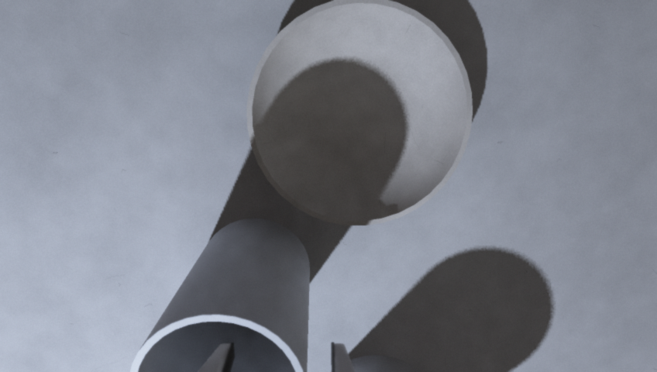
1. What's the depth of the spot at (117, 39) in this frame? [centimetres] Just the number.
24
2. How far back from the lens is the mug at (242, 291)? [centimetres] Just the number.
18
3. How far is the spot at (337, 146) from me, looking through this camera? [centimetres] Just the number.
26
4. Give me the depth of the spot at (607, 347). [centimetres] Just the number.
31
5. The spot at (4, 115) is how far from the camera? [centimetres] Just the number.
25
